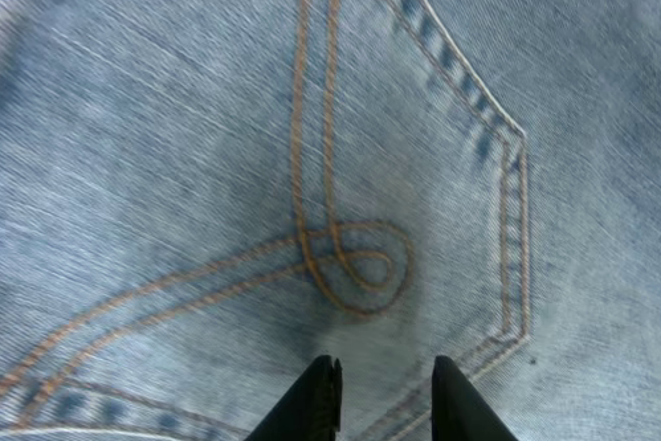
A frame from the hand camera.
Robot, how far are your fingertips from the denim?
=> Distance is 57 millimetres.
